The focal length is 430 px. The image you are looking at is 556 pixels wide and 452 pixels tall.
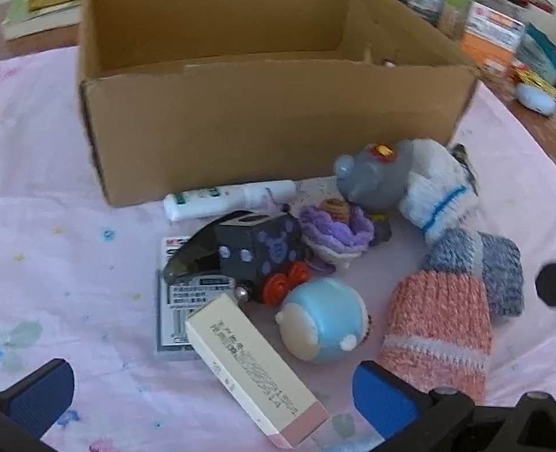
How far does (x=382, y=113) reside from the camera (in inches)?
11.87

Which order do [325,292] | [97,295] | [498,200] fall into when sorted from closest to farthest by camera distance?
[325,292], [97,295], [498,200]

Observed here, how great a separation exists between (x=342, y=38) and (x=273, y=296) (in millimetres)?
380

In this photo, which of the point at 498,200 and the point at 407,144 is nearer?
the point at 407,144

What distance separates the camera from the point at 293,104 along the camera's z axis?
0.892ft

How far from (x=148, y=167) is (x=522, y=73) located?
59.3 centimetres

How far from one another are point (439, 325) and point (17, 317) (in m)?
0.254

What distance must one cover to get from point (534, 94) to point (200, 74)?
49.0 cm

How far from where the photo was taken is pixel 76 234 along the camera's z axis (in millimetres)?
276

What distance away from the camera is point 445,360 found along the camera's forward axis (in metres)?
0.215

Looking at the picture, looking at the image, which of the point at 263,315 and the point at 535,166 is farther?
the point at 535,166

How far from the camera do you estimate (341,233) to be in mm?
253

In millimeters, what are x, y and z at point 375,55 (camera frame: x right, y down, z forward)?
(110, -186, 437)

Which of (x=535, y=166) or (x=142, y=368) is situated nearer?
(x=142, y=368)

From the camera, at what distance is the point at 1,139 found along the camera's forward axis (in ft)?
1.084

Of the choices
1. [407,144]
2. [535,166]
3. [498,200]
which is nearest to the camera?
[407,144]

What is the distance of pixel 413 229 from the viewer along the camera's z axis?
12.68 inches

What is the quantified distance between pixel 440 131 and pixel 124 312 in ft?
0.929

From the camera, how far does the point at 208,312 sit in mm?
196

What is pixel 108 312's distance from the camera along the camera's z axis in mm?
242

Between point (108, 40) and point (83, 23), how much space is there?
136mm

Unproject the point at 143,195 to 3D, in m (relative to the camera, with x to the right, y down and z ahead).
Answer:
(-0.095, -0.023, 0.294)

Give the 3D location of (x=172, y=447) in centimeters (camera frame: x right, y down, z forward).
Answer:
(-5.2, 11.4, 19.6)
